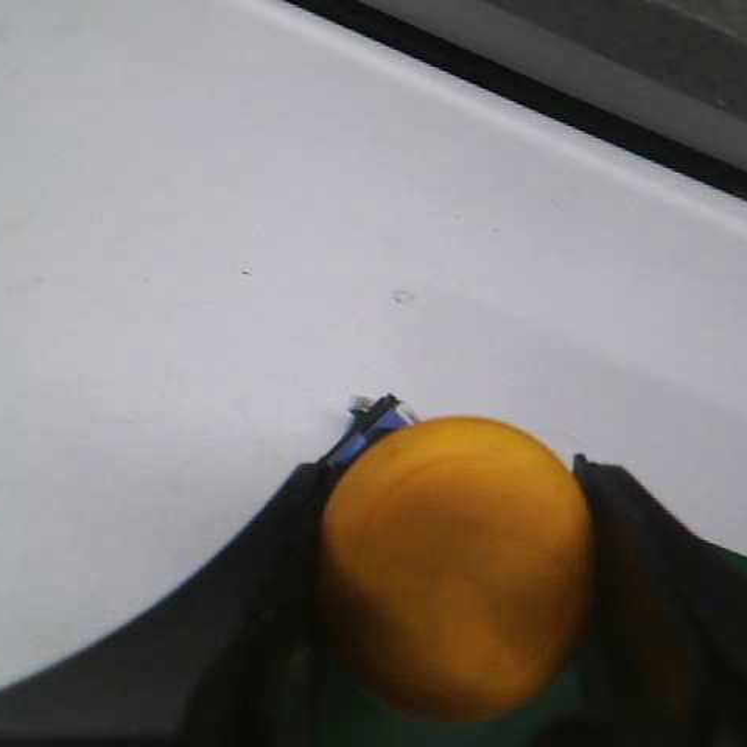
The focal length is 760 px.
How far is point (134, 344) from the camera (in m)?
0.316
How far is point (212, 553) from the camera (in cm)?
30.3
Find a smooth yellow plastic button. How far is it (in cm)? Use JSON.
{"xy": [456, 548], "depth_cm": 9.9}
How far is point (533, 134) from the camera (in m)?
0.378
